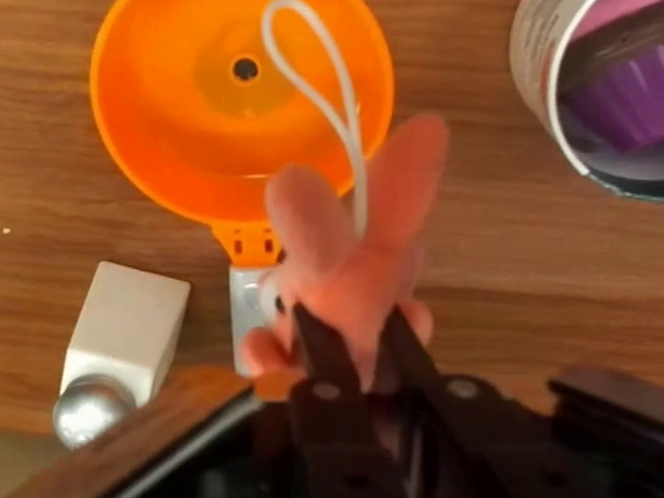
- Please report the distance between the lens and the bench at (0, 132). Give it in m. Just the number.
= 0.278
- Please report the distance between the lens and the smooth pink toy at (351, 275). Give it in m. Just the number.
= 0.163
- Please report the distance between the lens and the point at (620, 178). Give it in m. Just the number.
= 0.230
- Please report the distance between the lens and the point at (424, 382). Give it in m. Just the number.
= 0.136
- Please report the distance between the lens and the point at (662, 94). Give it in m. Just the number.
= 0.216
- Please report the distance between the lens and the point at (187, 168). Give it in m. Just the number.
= 0.264
